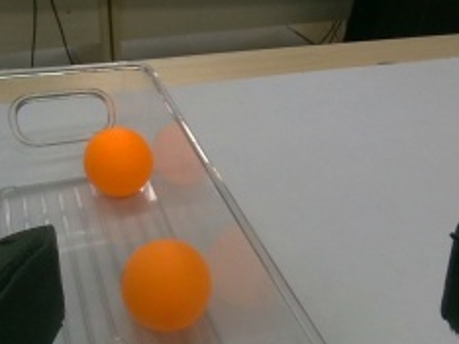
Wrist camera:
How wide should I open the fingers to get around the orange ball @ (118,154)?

Around 1.5 inches

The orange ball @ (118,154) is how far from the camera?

Around 9.4 inches

